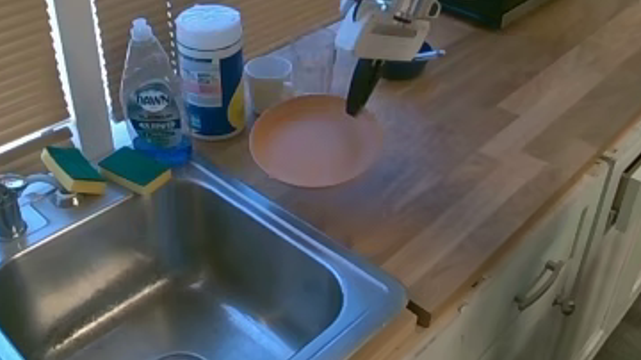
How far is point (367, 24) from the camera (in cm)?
98.2
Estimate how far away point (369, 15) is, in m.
0.977
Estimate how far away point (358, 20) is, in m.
0.977
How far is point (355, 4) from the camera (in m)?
0.972
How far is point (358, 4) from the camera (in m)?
0.973
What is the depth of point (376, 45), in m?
1.027
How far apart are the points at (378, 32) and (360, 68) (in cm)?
7.2
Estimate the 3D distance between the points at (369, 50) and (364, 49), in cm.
1.6
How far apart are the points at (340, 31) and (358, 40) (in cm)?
2.8
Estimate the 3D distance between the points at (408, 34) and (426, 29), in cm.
3.8
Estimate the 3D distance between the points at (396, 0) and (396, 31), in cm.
6.4
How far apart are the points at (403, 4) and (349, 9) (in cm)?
8.0
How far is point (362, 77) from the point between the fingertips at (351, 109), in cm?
6.0
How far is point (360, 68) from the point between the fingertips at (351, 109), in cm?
7.1
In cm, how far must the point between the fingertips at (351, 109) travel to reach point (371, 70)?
7.3
